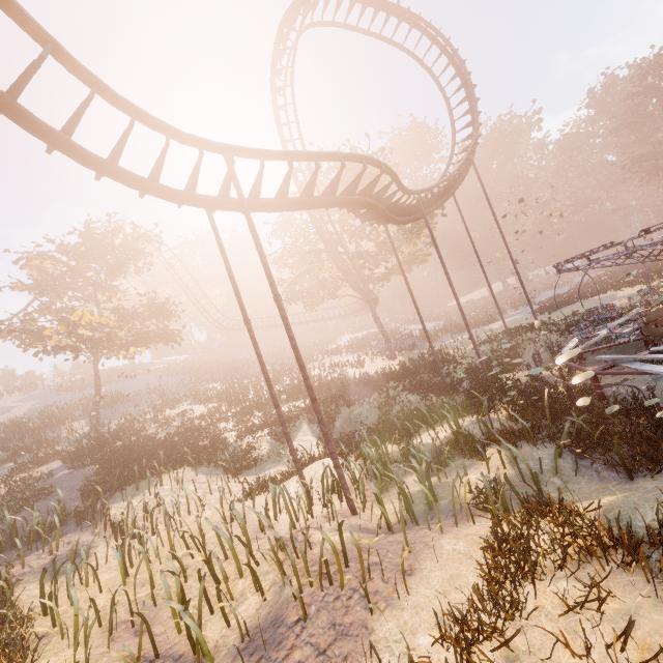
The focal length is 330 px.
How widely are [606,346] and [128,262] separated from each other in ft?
93.0

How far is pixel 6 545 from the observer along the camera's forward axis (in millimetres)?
11133

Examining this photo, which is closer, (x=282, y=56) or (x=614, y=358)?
(x=614, y=358)

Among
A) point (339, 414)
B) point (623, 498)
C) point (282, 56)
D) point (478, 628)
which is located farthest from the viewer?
point (282, 56)

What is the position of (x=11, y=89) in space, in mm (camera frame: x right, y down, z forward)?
(-5724, -4333, 5938)

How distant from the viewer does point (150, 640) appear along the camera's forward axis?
536 cm

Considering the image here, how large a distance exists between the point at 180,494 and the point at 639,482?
1456cm

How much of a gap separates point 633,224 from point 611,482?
90.3 metres

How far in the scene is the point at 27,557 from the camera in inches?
396

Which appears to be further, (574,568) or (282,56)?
(282,56)

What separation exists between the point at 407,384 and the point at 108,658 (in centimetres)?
1509

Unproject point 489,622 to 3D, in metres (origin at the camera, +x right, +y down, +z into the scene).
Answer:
(2.10, 3.87, 4.41)

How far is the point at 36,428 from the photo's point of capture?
27.1 m

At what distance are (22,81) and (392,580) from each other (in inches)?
430

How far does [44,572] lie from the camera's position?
744 cm

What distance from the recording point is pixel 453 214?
67.0 m

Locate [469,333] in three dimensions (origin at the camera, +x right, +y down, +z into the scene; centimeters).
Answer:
(649, 7, 1555)

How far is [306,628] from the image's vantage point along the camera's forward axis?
5.20 metres

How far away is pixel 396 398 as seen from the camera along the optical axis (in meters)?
16.7

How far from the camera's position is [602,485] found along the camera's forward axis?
6594 millimetres

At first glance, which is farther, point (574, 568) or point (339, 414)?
point (339, 414)

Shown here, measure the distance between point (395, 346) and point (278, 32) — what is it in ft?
89.5

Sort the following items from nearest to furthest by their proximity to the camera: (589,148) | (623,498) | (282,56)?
1. (623,498)
2. (282,56)
3. (589,148)
